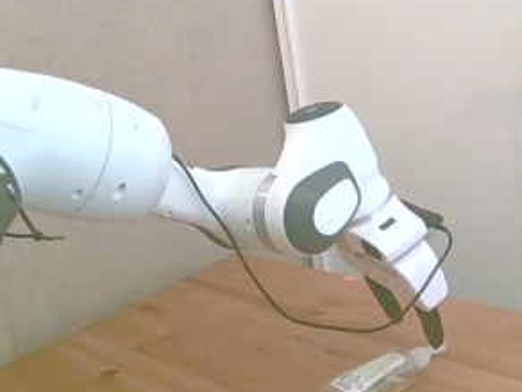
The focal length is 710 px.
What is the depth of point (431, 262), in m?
0.799
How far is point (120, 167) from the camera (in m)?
0.552
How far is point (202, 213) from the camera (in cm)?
77.0
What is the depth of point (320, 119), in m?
0.759
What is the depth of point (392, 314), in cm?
96.3
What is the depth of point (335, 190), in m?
0.736
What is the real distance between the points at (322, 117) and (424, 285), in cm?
22.2
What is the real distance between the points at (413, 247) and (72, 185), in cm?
39.6
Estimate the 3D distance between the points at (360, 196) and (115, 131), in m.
0.297
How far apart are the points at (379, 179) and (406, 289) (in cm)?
13.2
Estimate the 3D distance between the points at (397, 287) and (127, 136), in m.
0.411
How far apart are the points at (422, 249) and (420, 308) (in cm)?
9.3
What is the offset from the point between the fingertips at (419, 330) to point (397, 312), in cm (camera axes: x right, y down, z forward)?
-2.6, -1.9, 2.6
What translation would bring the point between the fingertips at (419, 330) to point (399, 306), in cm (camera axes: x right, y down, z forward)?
-2.4, -2.6, 2.6
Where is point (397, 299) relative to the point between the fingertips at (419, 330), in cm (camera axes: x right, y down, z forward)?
-2.7, -3.7, 2.2
